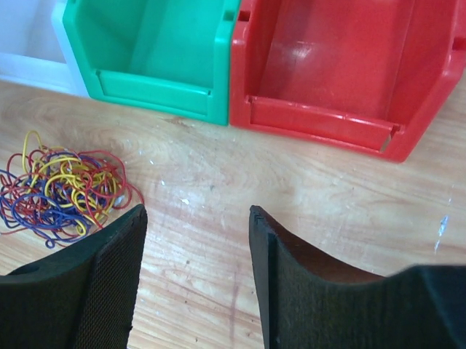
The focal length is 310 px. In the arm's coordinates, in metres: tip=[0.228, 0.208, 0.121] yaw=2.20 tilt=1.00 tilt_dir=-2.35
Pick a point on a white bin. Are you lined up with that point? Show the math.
White bin: pixel (13, 39)
Where the gripper would land if it went straight down: (236, 211)
Gap right in the picture ≈ -0.213 m
Gap up in the picture ≈ 0.163 m
Picture right, in the arm's axes = (cos(yaw), sin(yaw)) = (cos(2.20), sin(2.20)) = (-0.589, 0.808)
Picture up, in the arm's axes = (-sin(yaw), cos(yaw)) = (-0.808, -0.589)
Move = gap right × picture right + gap up × picture up = -0.213 × (-0.589, 0.808) + 0.163 × (-0.808, -0.589) = (-0.006, -0.268) m
Goal = tip + move = (0.228, 0.208) + (-0.006, -0.268) = (0.222, -0.060) m
Length of the move = √((-0.006)² + (-0.268)²) = 0.268 m
Lined up (within 0.02 m)? 0.268 ≥ 0.02, so no
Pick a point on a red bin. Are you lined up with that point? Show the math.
Red bin: pixel (348, 65)
Where the gripper would land if it went straight down: (236, 211)
Gap right in the picture ≈ 0.090 m
Gap up in the picture ≈ 0.111 m
Picture right, in the arm's axes = (cos(yaw), sin(yaw)) = (cos(2.20), sin(2.20)) = (-0.589, 0.808)
Picture up, in the arm's axes = (-sin(yaw), cos(yaw)) = (-0.808, -0.589)
Move = gap right × picture right + gap up × picture up = 0.090 × (-0.589, 0.808) + 0.111 × (-0.808, -0.589) = (-0.143, 0.007) m
Goal = tip + move = (0.228, 0.208) + (-0.143, 0.007) = (0.085, 0.215) m
Length of the move = √((-0.143)² + 0.007²) = 0.143 m
Lined up (within 0.02 m)? 0.143 ≥ 0.02, so no
